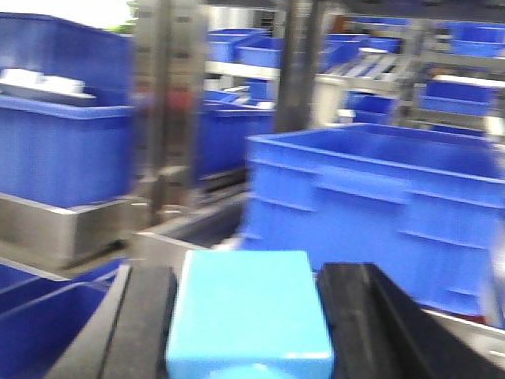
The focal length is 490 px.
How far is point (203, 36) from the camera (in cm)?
71.5
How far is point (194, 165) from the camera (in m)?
0.787
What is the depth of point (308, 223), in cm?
62.6
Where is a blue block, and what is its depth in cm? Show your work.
Position in the image: (250, 347)
Endpoints: (169, 336), (328, 336)
Size in pixels = 328 - 169 = 159 px
Actual size: about 2.9 cm
Distance from the camera = focal length * actual size / size in pixels = 490 * 2.9 / 159 = 8.9 cm
